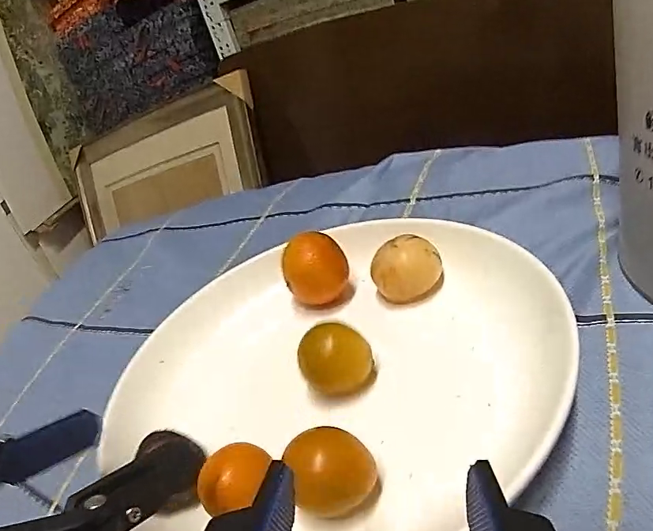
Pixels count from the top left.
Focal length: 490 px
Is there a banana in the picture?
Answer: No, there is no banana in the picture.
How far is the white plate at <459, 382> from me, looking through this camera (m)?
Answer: approx. 0.230 m
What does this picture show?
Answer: A robot gripper reaches over a white plate holding several small round fruits or tomatoes, set on a blue cloth with yellow and dark stripes.
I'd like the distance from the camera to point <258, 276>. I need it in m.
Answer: approx. 0.344 m
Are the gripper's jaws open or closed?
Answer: Open
